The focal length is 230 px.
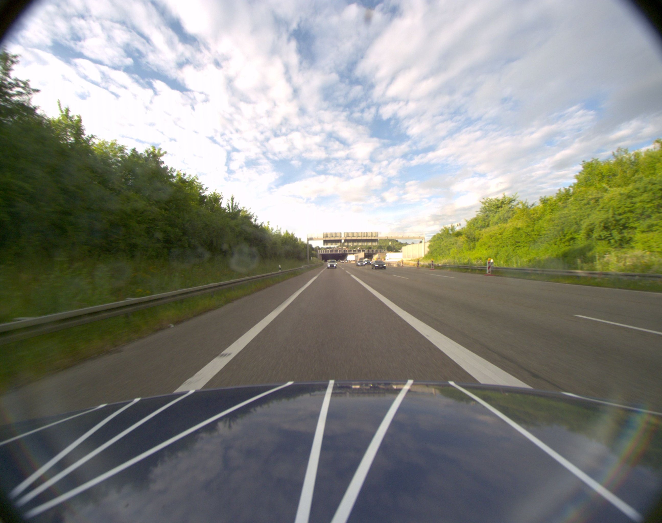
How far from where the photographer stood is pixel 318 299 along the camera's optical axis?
9926mm

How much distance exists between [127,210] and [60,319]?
7882 millimetres

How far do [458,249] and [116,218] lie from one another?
43215mm

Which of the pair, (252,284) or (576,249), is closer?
(252,284)

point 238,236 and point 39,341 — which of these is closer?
point 39,341

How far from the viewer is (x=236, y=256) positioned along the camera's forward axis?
79.5ft

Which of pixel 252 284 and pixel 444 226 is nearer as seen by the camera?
pixel 252 284

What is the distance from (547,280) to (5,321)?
22.8 m

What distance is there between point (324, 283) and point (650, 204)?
2207 cm

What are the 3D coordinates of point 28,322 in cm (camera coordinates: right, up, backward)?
(-659, -127, -504)

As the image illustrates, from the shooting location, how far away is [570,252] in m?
18.8

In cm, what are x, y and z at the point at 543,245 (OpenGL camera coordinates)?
(2000, 179, -2201)

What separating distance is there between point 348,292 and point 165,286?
8.05 metres

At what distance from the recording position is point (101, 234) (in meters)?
10.3

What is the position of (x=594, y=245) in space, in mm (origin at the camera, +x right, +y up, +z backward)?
(20182, 1470, -17870)

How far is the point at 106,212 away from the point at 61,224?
7.94 feet

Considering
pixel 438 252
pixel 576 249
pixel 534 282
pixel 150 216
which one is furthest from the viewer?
pixel 438 252

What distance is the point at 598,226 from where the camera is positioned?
17.4 m

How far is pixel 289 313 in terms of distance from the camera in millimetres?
7613

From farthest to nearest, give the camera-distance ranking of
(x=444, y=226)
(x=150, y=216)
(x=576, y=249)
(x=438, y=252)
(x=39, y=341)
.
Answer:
(x=444, y=226) > (x=438, y=252) > (x=576, y=249) > (x=150, y=216) > (x=39, y=341)

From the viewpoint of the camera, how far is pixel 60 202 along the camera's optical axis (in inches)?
291

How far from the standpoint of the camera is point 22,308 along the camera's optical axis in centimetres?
562

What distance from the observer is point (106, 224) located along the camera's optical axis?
1001 centimetres
